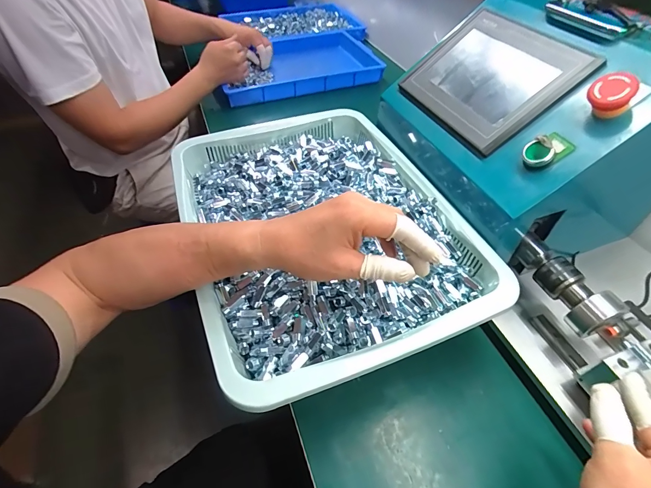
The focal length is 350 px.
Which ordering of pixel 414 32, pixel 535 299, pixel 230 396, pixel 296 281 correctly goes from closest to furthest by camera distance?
1. pixel 230 396
2. pixel 296 281
3. pixel 535 299
4. pixel 414 32

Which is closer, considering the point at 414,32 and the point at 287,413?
the point at 287,413

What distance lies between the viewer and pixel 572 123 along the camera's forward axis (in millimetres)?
374

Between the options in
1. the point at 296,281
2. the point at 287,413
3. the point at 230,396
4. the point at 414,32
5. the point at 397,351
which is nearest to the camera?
the point at 230,396

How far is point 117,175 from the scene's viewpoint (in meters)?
0.883

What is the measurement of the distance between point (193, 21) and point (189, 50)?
0.108m

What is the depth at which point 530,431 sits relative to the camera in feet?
1.211

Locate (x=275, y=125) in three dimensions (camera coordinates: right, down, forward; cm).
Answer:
(-8.3, -19.7, 57.7)

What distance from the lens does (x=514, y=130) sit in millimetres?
397

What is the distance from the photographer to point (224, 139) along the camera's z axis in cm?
56.0

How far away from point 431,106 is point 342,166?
0.479 ft

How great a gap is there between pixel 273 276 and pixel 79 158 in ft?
2.503

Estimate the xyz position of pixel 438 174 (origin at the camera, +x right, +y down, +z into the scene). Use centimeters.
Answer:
(16.6, -10.2, 51.5)

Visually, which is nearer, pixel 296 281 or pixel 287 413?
pixel 296 281

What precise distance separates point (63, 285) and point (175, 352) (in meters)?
1.023

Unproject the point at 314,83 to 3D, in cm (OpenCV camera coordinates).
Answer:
(-2.7, -40.4, 88.0)

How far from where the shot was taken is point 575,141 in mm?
362

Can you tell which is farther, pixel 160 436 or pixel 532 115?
pixel 160 436

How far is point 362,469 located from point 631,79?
0.461 m

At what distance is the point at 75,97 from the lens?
0.640 meters

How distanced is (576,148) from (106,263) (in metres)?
0.487

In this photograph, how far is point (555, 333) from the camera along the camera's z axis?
1.370 ft

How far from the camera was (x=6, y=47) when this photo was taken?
555mm
